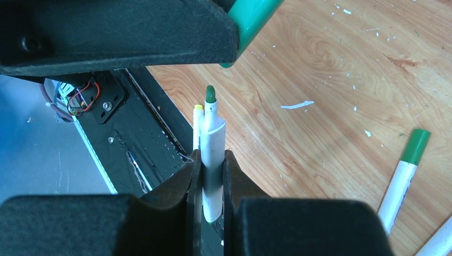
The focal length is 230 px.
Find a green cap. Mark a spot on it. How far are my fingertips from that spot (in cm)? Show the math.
Where the fingertips would meet: pixel (214, 156), depth ≈ 14.9 cm
Green cap: pixel (419, 137), depth ≈ 19.1 cm
Ahead = object depth - fingertip depth = 19.1 - 14.9 = 4.2 cm
Right of the fingertips ≈ 17.1 cm
Down from the fingertips ≈ -1.0 cm
Distance = sqrt(ahead^2 + right^2 + down^2) = sqrt(4.2^2 + 17.1^2 + (-1.0)^2) = 17.6 cm
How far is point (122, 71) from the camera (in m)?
0.355
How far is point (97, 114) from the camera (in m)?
0.358
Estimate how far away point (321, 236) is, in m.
0.030
